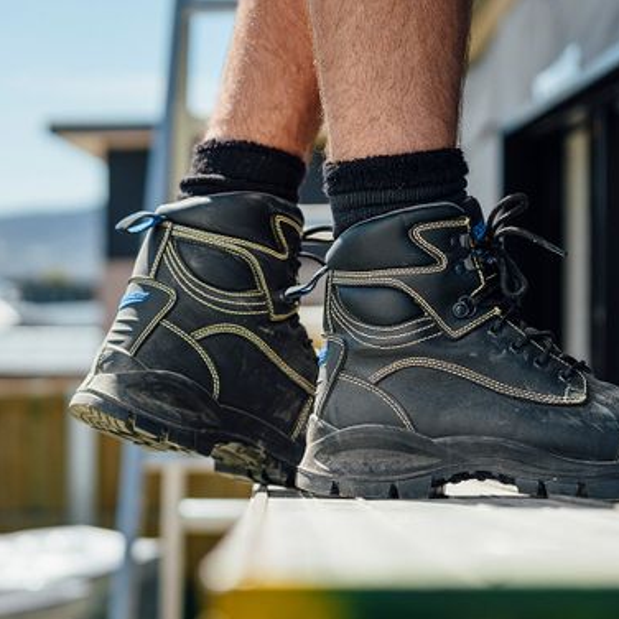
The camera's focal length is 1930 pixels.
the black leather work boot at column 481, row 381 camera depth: 4 ft
